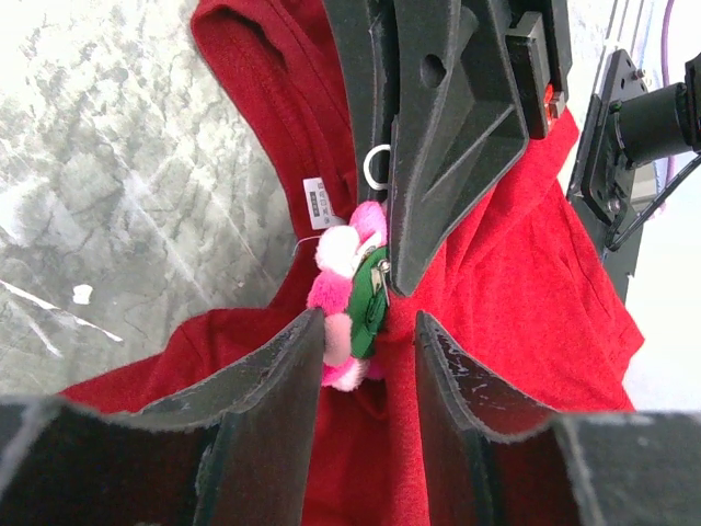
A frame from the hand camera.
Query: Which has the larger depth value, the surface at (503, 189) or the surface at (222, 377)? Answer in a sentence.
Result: Of the surface at (503, 189) and the surface at (222, 377), the more remote from the camera is the surface at (503, 189).
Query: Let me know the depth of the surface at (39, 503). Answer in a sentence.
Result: The surface at (39, 503) appears at a camera distance of 3.6 cm.
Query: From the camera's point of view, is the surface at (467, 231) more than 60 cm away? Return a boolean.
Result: false
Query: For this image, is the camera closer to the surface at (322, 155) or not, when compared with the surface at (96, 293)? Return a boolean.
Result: false
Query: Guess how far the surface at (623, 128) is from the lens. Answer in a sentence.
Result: Judging by eye, the surface at (623, 128) is 41.6 cm from the camera.
